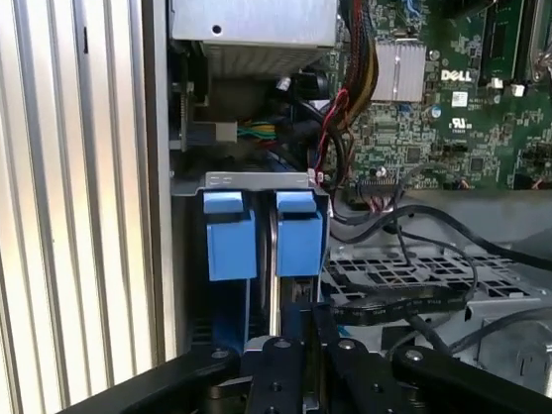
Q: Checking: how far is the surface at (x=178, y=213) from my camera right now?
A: 166 millimeters
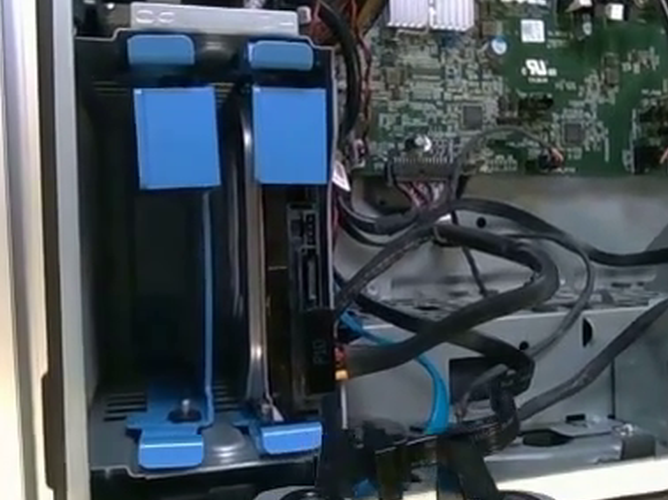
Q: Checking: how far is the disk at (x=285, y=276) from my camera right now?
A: 194 millimeters
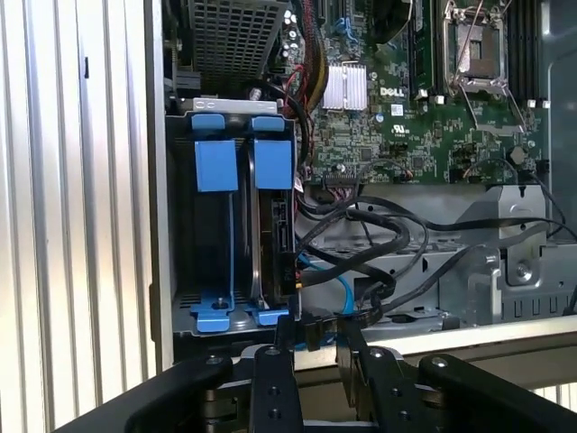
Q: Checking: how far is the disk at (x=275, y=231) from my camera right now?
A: 196 millimeters
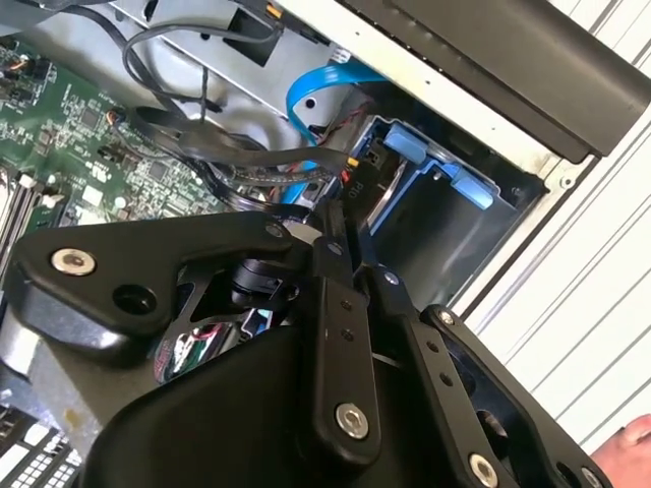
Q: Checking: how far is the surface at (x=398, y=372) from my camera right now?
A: 91 millimeters
